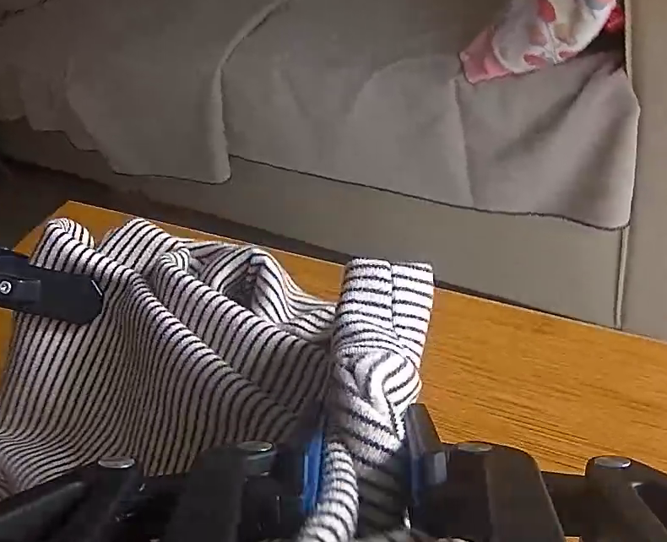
distance from camera to point (436, 14) ... 33in
nearer of point (615, 414) and point (523, 534) ... Point (523, 534)
point (64, 375) camera range ... 8in
depth excess of point (545, 309) over point (512, 19) ... 9in
viewer distance to point (129, 12) ... 53in
